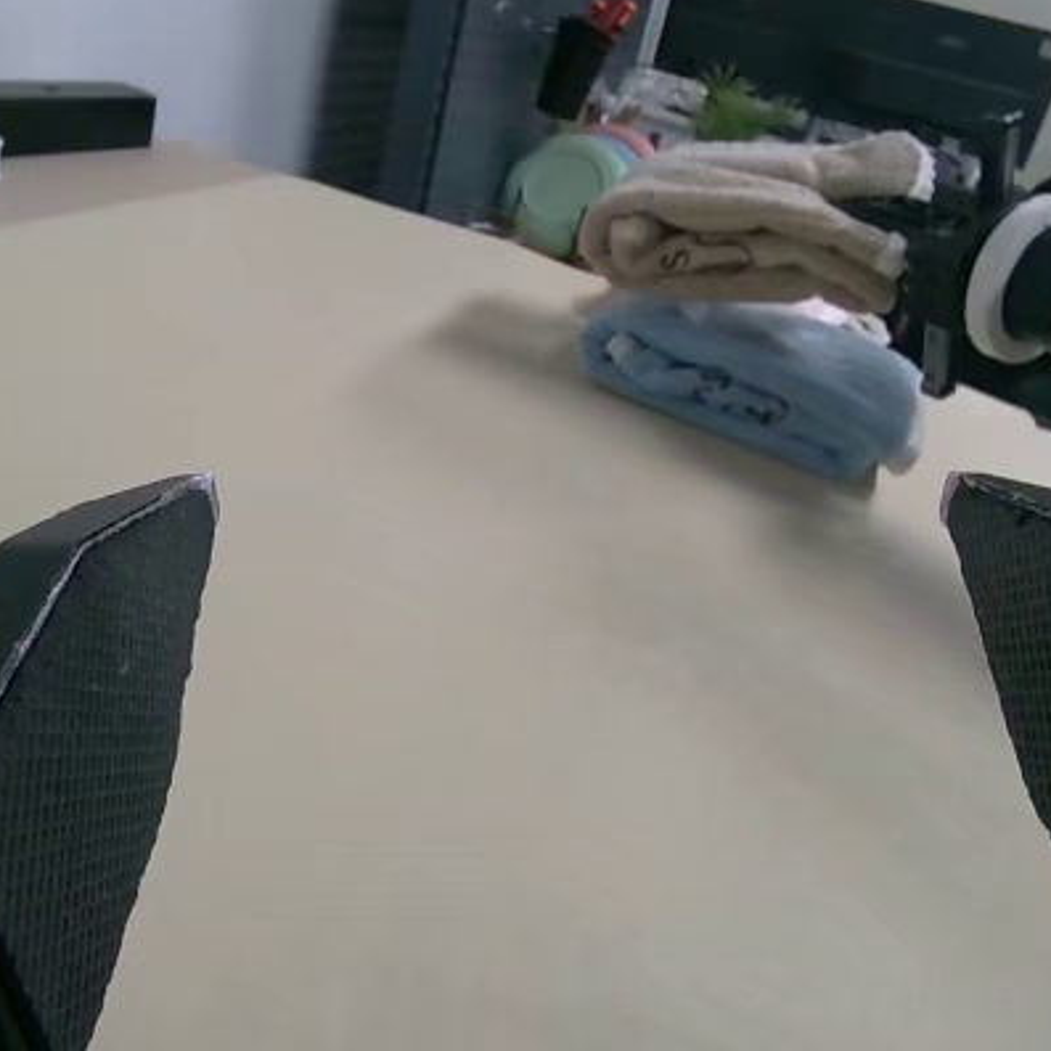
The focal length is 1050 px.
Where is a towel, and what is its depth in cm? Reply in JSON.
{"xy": [769, 377], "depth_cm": 48.1}
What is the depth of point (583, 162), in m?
1.341
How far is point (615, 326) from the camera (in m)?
0.514
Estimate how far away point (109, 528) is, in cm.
8.1
